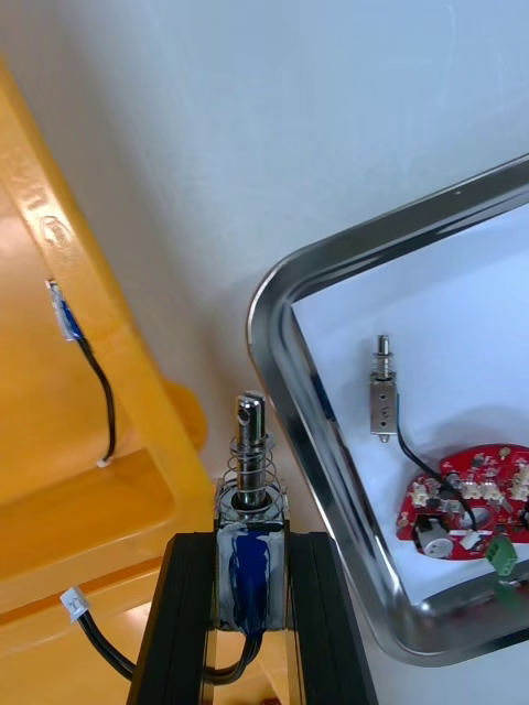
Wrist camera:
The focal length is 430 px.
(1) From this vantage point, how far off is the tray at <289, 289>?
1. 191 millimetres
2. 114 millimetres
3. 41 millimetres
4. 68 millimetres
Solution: 1.
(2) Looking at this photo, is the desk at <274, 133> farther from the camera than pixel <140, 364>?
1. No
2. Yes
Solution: 2.
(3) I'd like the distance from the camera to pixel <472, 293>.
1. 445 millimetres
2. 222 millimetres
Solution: 2.
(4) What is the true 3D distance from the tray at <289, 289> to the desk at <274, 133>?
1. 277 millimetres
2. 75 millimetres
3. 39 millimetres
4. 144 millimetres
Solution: 2.
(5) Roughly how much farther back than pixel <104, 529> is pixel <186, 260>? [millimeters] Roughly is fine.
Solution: 29 millimetres.
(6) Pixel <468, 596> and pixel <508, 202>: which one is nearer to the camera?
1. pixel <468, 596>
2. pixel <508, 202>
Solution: 2.
